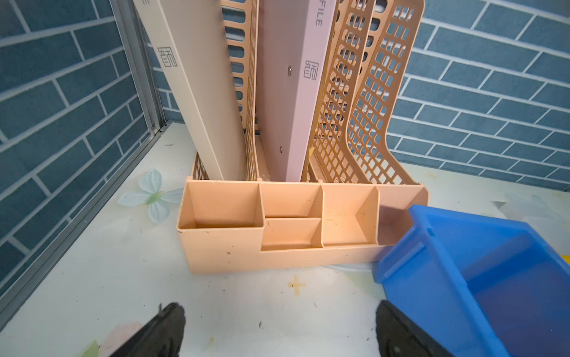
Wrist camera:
I need to line up with the blue plastic bin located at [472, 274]. How far sideways? No need to be exact. Use a full sentence. The arm's lateral step to align the jaws with the blue plastic bin is 275 mm right.
What distance separates the blue plastic bin from the camera? No need to be exact. Use a full sentence. Along the camera's viewing axis, the blue plastic bin is 282 mm out.
